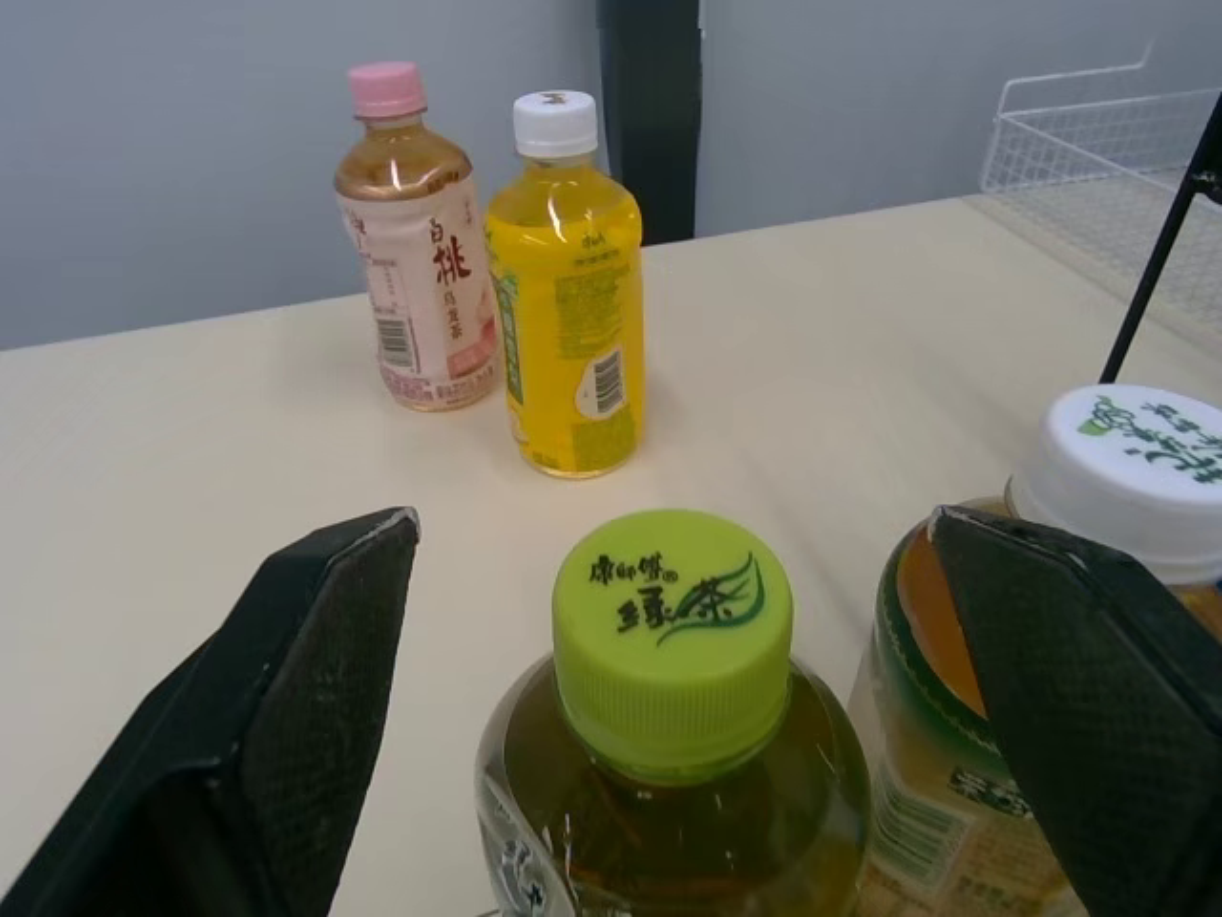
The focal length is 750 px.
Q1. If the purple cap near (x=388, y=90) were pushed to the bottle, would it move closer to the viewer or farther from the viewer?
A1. closer

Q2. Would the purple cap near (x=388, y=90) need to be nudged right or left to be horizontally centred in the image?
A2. right

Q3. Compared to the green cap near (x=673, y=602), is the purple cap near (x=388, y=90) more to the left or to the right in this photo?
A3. left

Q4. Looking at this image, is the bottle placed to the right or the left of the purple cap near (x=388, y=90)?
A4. right

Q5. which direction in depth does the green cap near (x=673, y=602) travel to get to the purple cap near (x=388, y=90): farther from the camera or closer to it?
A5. farther

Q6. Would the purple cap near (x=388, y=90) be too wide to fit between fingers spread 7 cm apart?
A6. no

